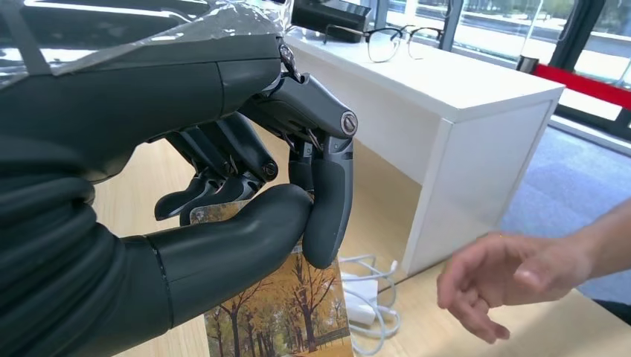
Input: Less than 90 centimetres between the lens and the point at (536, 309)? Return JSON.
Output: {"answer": true}
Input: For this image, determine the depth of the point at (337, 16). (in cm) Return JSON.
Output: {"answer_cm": 49.4}
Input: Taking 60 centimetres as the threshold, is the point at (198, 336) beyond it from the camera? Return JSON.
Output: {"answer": false}
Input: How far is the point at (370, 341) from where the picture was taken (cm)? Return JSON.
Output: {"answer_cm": 35.5}
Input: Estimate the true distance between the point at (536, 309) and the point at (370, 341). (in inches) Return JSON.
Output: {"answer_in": 9.0}
